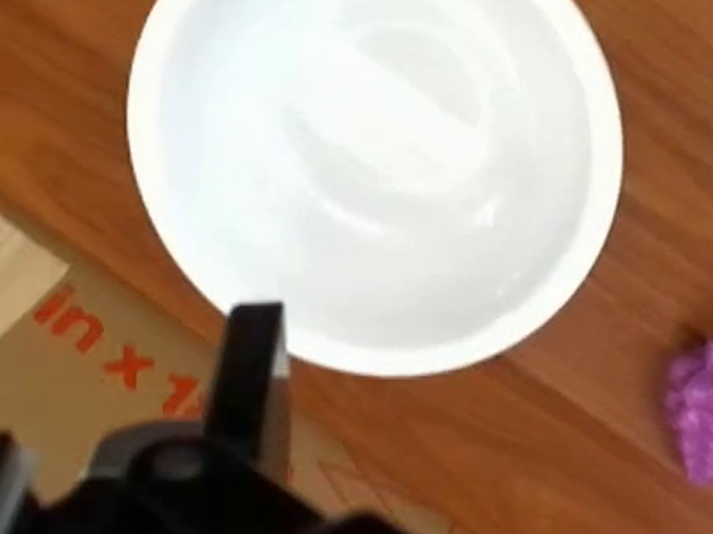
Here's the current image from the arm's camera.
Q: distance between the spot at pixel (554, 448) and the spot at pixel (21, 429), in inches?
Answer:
Approximately 10.3 inches.
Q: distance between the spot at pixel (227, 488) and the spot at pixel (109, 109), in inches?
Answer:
Approximately 19.9 inches.
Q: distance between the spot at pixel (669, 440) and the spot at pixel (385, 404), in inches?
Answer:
Approximately 5.7 inches.
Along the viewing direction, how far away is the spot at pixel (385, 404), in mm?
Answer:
Approximately 615 millimeters.
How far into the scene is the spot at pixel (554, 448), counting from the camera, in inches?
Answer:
Approximately 23.4 inches.
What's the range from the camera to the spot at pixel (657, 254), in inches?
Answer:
Approximately 21.2 inches.
